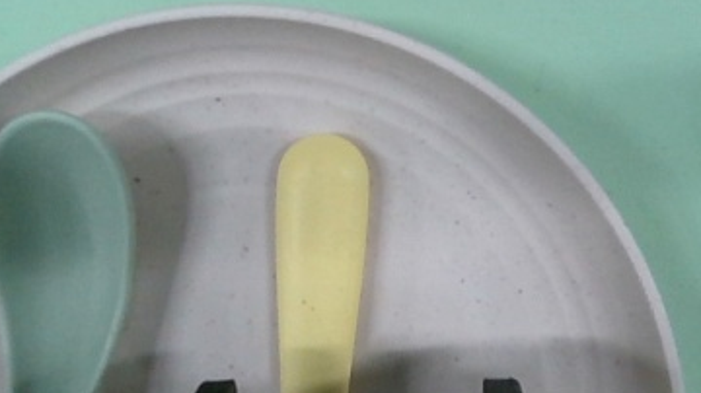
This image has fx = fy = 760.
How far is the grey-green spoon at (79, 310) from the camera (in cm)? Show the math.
True size ≈ 2.9 cm
Edge pixels: (4, 320), (126, 305)
Size in the image = √((126 − 4)² + (320 − 305)²) = 123 px
Depth = focal length × true size ÷ size in the image = 760 × 2.9 ÷ 123 = 17.9 cm
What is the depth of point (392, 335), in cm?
18.6
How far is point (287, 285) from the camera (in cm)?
18.0
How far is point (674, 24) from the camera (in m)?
0.19
